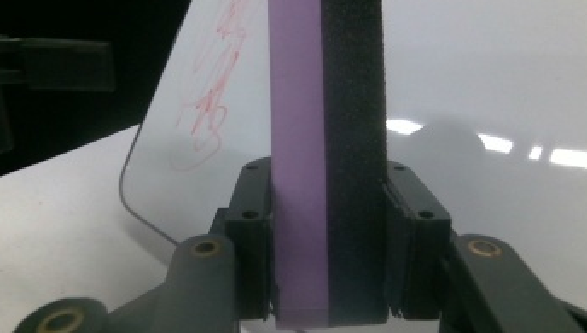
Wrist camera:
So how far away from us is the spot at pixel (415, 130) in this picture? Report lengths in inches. 7.2 inches
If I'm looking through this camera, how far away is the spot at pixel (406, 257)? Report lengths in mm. 74 millimetres
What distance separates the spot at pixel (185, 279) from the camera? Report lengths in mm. 61 millimetres
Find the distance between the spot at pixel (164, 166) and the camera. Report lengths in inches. 11.4 inches
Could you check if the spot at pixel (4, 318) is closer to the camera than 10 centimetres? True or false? false
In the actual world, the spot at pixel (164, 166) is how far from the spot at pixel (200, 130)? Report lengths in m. 0.044 metres
